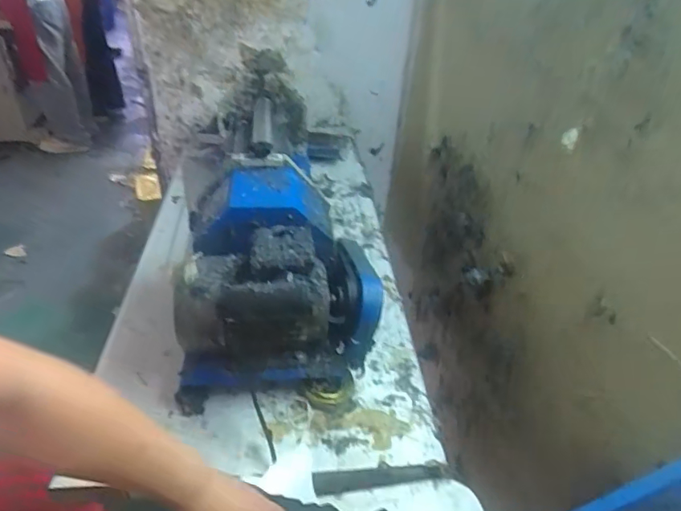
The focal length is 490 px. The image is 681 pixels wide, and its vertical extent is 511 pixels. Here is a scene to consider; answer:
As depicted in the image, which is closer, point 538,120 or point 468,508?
point 468,508

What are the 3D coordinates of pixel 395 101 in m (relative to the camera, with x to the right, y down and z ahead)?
(0.179, -0.499, 1.597)

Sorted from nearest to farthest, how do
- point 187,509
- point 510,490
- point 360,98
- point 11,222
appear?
point 187,509, point 510,490, point 360,98, point 11,222

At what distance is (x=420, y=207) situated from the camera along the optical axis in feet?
4.458

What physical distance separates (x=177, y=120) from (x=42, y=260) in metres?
1.053

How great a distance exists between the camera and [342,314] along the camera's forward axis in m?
0.763

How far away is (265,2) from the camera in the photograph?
4.655 ft

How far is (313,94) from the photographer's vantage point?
1.500m

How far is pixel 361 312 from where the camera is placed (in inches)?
27.61

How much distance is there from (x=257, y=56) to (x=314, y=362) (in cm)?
109.3

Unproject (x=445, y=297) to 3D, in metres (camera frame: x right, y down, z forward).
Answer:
(0.266, 0.107, 1.247)

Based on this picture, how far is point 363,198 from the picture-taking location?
1.194 meters

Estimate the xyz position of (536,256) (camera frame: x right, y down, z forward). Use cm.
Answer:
(33.5, 0.2, 83.9)

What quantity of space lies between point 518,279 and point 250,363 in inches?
20.17

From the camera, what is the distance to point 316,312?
0.658 metres

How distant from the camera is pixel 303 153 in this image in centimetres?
126.4

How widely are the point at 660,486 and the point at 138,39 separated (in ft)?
5.114

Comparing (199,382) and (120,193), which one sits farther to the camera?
(120,193)

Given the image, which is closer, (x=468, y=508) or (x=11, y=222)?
(x=468, y=508)

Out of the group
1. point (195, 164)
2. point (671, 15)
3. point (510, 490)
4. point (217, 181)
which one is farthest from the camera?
point (195, 164)

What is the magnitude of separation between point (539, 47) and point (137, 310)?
86.5 cm

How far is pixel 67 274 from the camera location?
2141 millimetres

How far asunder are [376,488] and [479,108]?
938 millimetres
